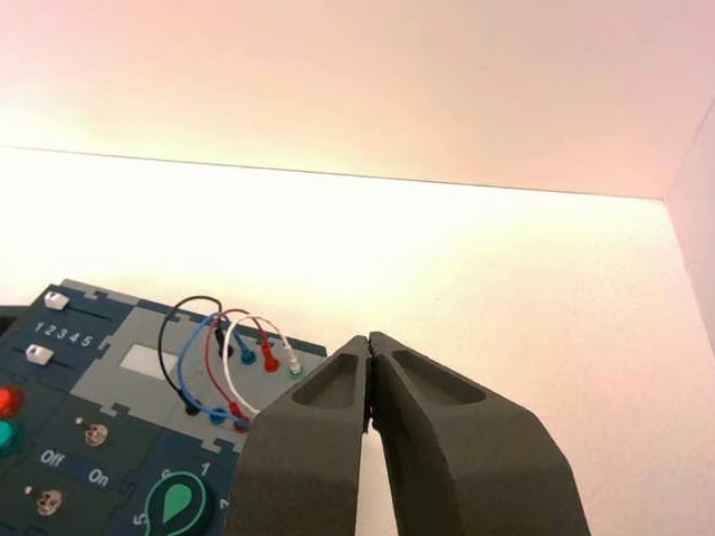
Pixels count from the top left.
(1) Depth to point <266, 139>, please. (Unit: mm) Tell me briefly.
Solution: Estimated at 700 mm.
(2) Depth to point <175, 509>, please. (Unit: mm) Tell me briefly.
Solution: Estimated at 317 mm.
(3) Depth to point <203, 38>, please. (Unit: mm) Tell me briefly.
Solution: Estimated at 605 mm.
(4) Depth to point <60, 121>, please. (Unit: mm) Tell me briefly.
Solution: Estimated at 761 mm.
